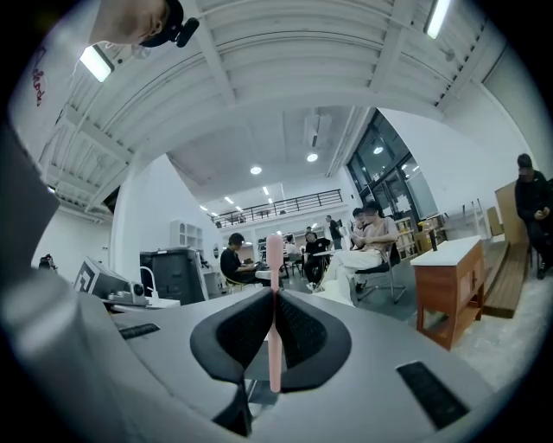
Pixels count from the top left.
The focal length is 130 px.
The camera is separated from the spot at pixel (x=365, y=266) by 112.8 cm.
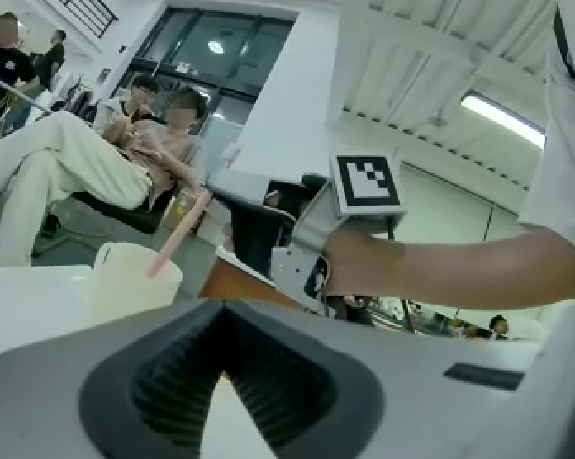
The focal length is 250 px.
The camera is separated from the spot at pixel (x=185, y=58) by 407.4 cm.
